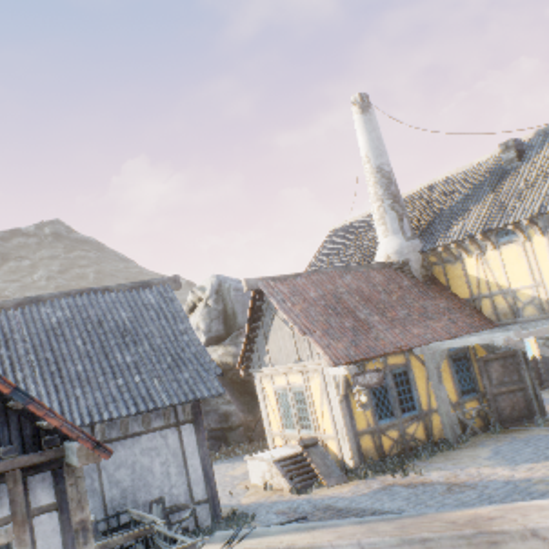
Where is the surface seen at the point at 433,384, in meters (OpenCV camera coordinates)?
(4.48, 3.21, 17.88)

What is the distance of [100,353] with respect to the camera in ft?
42.5

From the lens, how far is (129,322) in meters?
13.9

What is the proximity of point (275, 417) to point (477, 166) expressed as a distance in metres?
11.8

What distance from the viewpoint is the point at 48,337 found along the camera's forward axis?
12872 mm

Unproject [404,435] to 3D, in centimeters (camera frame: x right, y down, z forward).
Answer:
(349, 450, 1708)

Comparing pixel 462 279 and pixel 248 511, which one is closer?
pixel 248 511

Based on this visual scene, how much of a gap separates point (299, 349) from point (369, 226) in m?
10.4

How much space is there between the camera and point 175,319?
14.6 m

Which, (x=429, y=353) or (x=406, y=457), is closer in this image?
(x=406, y=457)

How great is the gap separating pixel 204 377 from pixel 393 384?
6420mm

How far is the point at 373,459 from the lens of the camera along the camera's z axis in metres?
16.4

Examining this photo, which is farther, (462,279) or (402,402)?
(462,279)

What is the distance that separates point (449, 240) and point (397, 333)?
3988 mm

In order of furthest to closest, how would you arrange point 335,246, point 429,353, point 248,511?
point 335,246 → point 429,353 → point 248,511

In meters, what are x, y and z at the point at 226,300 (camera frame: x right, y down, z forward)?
(-2.26, 1.18, 25.59)

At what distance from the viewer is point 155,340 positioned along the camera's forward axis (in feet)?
45.1

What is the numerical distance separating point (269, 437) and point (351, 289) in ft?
18.0

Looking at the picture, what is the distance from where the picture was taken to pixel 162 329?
46.2 feet

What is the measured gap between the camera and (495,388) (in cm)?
1883

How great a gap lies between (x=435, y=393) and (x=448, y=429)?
3.43ft

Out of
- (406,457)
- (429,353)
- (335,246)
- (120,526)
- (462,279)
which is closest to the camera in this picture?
(120,526)

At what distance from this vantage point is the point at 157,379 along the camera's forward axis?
1279 centimetres
